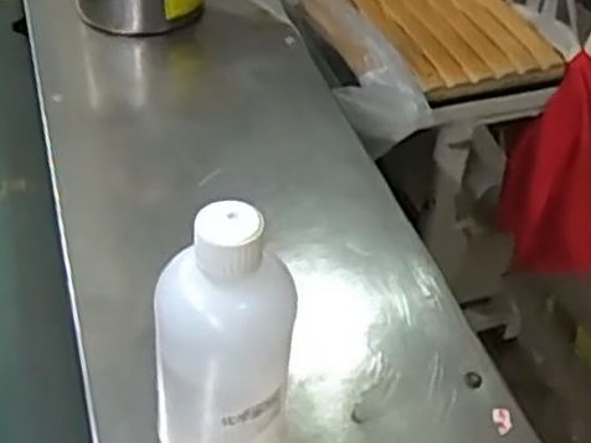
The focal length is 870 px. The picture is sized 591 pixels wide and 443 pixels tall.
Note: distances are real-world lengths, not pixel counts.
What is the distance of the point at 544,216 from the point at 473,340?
0.66 m

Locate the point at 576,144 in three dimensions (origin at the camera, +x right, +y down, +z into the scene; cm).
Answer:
(38.6, -10.6, 119.6)

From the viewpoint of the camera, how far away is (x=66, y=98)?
80.7 cm

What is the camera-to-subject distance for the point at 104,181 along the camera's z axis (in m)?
0.72

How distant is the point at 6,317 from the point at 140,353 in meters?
0.14

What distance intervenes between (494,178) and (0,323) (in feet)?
2.75

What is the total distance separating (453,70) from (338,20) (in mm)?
201

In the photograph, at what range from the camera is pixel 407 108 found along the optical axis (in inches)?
39.35

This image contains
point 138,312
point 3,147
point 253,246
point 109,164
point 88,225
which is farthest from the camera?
point 3,147

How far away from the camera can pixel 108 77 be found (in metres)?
0.86

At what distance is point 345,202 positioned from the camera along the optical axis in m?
0.73

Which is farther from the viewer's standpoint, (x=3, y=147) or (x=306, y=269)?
(x=3, y=147)

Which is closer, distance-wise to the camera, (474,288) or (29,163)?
(29,163)

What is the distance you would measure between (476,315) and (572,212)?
1.010ft

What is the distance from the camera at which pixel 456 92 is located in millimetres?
1099

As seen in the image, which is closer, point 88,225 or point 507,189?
point 88,225

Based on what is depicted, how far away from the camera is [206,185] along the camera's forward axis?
29.01 inches

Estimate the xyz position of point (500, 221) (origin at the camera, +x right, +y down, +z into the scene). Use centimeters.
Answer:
(30.9, 0.0, 131.1)

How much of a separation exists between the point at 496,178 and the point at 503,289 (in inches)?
11.13

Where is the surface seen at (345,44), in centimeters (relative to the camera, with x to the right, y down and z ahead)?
(6.3, -22.2, 108.0)

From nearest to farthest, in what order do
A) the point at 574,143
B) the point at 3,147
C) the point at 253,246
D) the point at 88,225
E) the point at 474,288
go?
the point at 253,246, the point at 88,225, the point at 3,147, the point at 574,143, the point at 474,288

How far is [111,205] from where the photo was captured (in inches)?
27.45

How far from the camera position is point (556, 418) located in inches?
56.41
